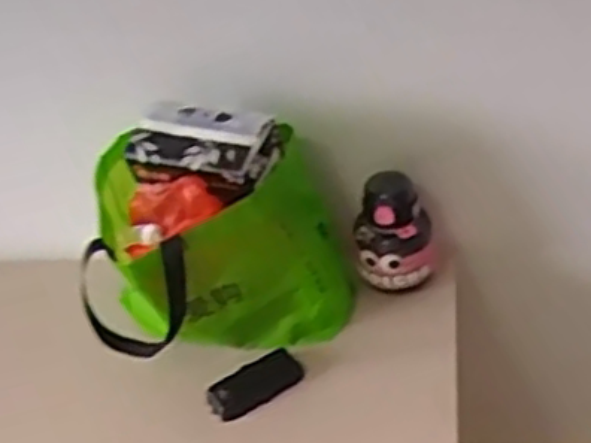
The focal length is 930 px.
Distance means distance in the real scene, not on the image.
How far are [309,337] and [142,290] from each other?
8.74 inches

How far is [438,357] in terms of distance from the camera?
110.7 centimetres

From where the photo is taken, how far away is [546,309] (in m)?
1.248

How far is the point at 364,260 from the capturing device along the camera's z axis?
116.5 centimetres

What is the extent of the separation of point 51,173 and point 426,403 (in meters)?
0.679

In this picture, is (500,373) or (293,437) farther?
(500,373)

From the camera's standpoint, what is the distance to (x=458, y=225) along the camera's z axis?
47.43 inches

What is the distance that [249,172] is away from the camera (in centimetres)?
104.1

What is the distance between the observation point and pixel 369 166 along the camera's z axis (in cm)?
117.8

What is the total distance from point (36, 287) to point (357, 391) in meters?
0.466

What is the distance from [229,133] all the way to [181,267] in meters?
0.164

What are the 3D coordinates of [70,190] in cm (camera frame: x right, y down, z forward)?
(-34.5, -4.9, 145.8)

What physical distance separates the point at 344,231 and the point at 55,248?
25.00 inches

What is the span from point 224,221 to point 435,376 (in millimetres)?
303

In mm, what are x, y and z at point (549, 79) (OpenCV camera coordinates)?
(359, -200, 1279)

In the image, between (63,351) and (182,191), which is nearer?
(182,191)

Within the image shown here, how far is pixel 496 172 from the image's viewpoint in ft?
4.110

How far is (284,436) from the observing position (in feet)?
3.435

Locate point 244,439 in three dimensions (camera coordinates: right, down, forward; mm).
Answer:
(-56, 241, 1048)

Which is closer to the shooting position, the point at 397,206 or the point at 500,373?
the point at 397,206

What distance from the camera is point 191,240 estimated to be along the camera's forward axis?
3.429 feet
